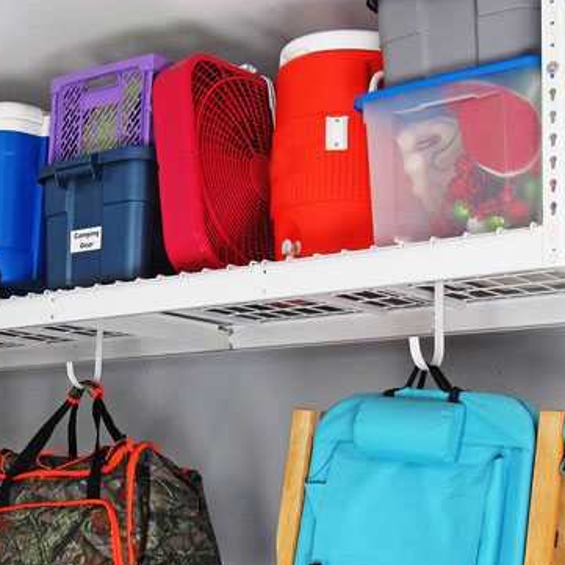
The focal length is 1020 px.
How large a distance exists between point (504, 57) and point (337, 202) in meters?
0.39

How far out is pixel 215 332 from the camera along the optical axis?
245 cm

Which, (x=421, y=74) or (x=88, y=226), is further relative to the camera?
(x=88, y=226)

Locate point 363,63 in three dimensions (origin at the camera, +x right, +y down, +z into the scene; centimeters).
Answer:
(15, -40, 189)

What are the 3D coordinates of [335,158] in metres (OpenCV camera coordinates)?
(0.09, -0.22, 1.85)

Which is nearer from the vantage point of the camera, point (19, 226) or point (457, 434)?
point (457, 434)

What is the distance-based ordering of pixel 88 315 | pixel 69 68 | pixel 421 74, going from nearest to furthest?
1. pixel 421 74
2. pixel 88 315
3. pixel 69 68

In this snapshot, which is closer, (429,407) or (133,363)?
(429,407)

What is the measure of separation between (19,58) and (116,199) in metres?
0.57

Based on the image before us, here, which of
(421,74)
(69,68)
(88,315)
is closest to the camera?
(421,74)

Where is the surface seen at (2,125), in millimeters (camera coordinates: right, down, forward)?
(-640, -358, 2303)

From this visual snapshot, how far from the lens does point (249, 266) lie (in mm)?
1809

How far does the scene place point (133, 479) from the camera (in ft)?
6.96

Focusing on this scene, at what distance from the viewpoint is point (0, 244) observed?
2268mm

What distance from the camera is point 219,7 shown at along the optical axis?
2166mm

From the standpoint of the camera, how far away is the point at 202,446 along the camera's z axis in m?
2.67

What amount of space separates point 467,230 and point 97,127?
93 centimetres

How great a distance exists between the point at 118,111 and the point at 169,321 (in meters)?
0.47

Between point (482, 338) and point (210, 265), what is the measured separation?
0.67m

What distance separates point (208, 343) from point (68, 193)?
1.75 feet

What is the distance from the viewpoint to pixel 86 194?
2.14 metres

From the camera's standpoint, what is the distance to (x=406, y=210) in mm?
1682

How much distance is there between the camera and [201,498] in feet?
7.39
